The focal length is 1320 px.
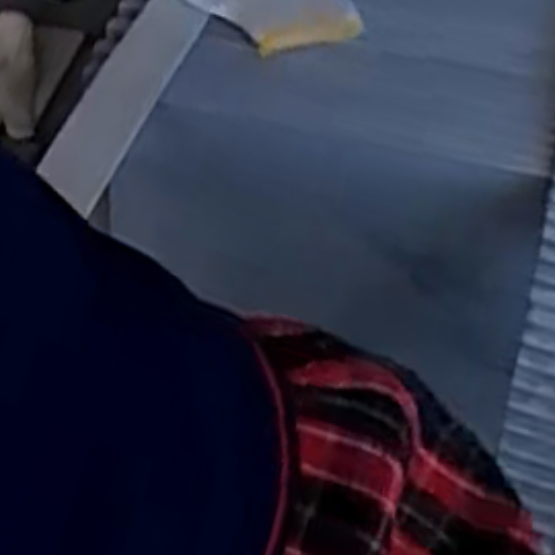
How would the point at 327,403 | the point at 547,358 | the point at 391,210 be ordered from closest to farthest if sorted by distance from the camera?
the point at 327,403, the point at 547,358, the point at 391,210

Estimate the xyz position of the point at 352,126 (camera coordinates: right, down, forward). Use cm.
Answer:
(4.0, -8.0, 70.0)

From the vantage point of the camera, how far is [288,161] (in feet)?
2.41

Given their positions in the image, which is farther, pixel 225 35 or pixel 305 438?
pixel 225 35

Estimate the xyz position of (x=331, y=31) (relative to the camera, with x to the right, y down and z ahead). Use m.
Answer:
(0.031, -0.137, 0.733)

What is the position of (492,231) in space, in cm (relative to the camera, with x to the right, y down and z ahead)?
(11.3, -2.5, 70.6)

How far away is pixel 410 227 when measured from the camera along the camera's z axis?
734 mm

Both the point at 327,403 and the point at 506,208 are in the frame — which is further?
the point at 506,208

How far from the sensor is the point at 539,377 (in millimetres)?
650

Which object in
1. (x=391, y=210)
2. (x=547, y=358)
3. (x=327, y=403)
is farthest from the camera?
(x=391, y=210)

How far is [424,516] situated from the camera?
0.30 metres

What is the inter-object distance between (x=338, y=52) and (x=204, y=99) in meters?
0.08

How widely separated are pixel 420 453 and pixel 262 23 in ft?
1.60

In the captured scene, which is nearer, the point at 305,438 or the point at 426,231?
the point at 305,438

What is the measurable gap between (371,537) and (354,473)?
0.01m

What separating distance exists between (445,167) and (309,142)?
0.247 feet

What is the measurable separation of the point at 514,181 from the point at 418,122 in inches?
2.31

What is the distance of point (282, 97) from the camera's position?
2.398ft

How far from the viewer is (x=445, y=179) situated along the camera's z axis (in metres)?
0.70

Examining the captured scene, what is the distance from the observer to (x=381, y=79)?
2.281 ft

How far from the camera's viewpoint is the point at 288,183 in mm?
747

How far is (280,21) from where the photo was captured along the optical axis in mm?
754

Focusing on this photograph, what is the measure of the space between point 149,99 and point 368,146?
0.423ft
